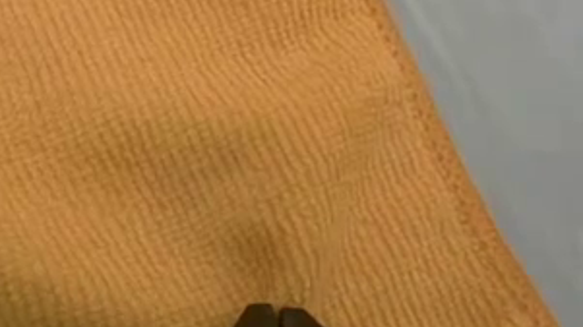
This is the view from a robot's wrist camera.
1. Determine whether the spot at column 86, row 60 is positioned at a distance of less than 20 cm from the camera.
Yep
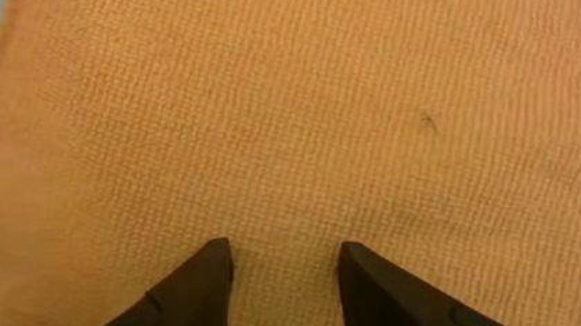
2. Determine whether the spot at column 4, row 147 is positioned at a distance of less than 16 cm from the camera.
Yep
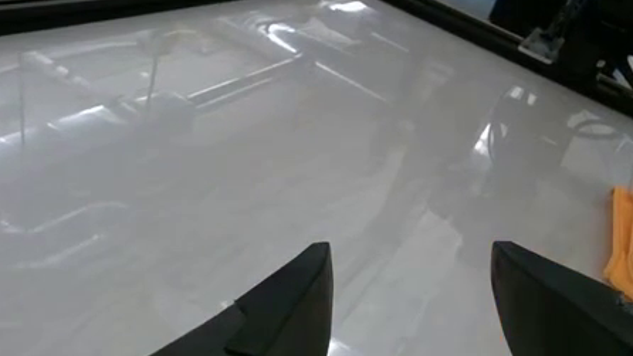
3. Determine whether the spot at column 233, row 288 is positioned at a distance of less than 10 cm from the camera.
Nope
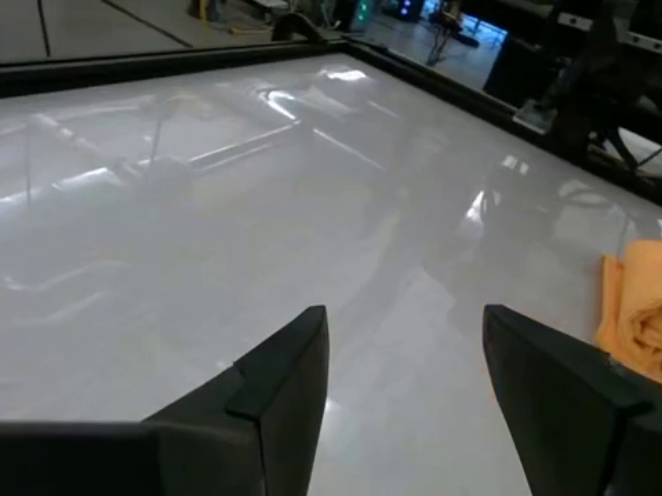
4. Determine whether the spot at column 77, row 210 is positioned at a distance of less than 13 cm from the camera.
Nope
